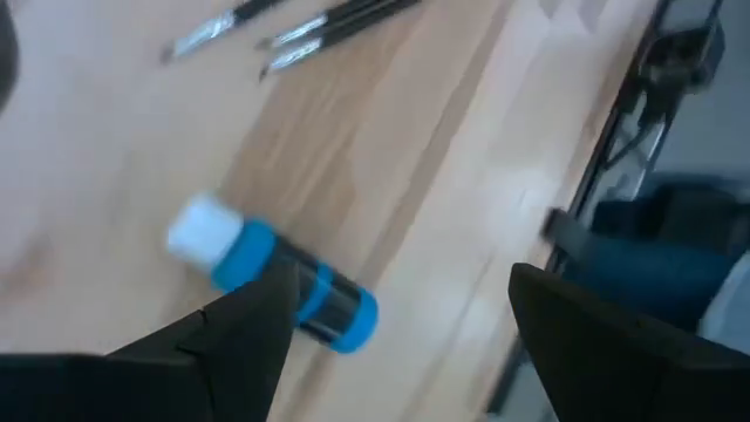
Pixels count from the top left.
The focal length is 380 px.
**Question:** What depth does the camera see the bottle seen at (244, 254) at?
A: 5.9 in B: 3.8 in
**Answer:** A

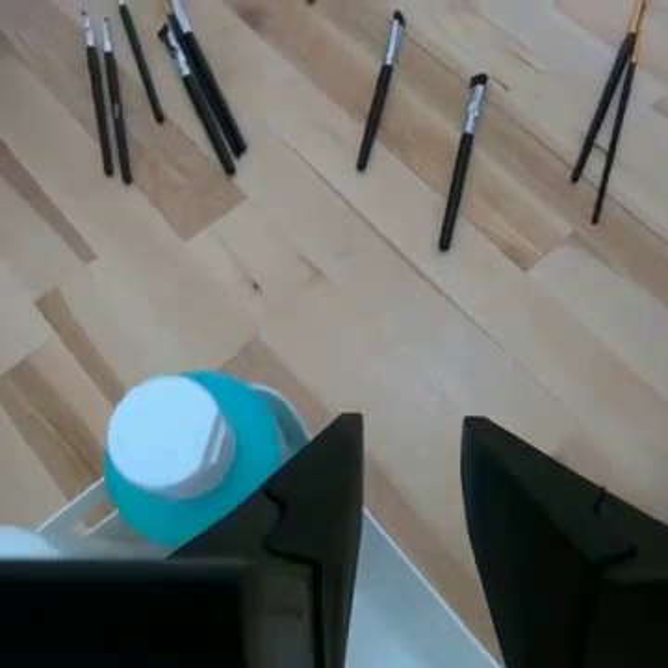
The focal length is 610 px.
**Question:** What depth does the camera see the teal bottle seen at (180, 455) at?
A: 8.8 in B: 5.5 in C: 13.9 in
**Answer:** B

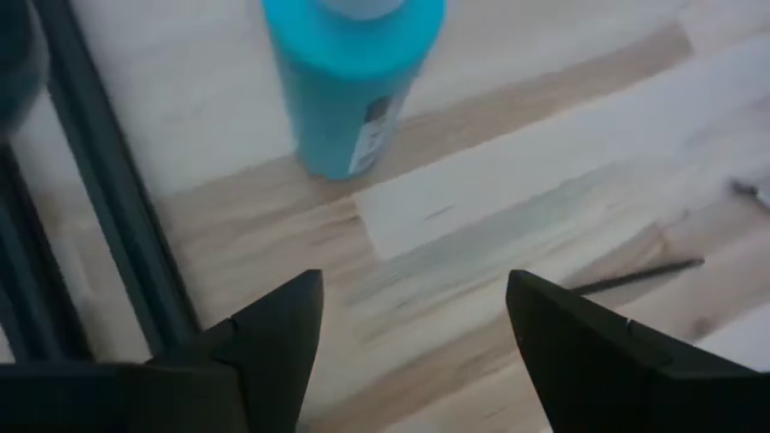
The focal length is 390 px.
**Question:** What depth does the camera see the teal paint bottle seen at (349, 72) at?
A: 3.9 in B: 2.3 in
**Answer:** A

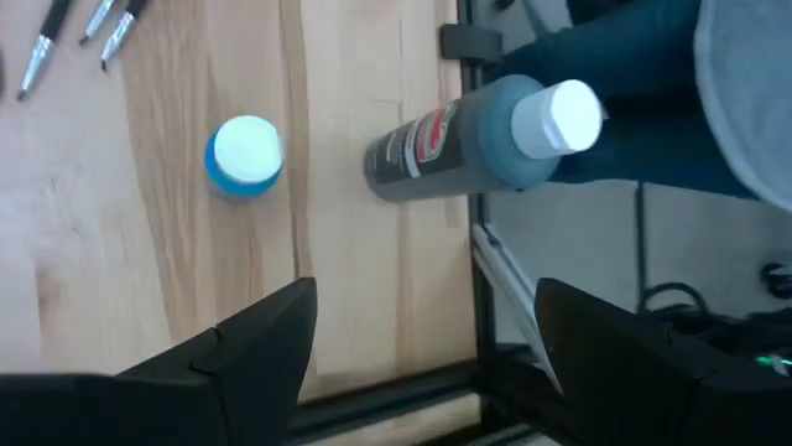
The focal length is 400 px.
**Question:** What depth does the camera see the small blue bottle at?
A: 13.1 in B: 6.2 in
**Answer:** B

